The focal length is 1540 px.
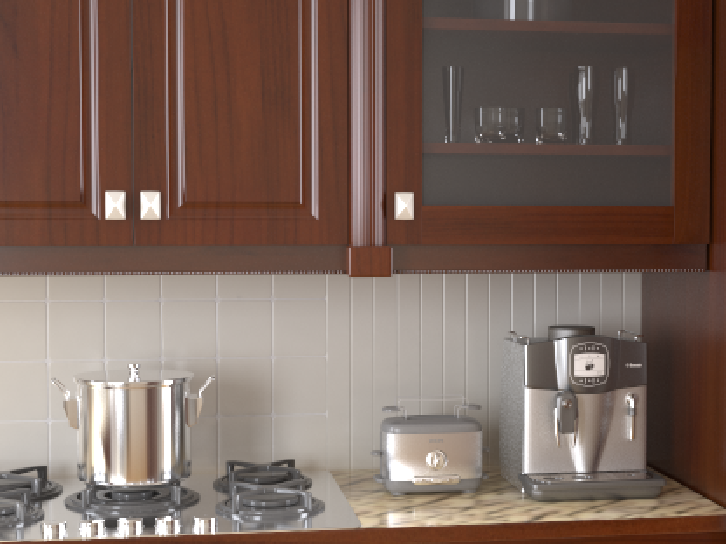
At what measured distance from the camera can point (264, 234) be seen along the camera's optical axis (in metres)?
2.85

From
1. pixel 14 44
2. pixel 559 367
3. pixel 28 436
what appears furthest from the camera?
pixel 28 436

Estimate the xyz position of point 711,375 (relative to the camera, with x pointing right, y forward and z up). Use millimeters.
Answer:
(680, 2970, -203)

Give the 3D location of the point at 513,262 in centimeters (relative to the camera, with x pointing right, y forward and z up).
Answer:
(29, 292, 2)

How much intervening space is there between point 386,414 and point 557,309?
0.44 metres

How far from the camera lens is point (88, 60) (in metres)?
2.80

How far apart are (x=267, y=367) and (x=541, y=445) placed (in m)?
0.64

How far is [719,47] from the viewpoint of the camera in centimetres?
291

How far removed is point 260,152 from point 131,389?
0.50 m

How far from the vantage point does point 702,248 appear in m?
2.97

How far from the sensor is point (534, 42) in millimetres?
2895

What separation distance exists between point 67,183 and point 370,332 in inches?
32.3

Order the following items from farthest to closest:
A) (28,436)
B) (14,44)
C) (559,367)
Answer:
(28,436)
(559,367)
(14,44)

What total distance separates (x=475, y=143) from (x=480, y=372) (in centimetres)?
67

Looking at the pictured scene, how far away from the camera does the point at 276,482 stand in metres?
3.13

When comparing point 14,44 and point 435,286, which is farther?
point 435,286

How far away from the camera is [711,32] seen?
293 centimetres

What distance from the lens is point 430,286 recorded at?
335 cm

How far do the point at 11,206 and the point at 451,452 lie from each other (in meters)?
0.95

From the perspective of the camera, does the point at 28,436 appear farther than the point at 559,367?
Yes

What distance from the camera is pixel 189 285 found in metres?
3.29

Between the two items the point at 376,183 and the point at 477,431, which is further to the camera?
the point at 477,431

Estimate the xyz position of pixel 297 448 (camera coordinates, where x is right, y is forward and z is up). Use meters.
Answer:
(-0.14, 3.34, -0.38)
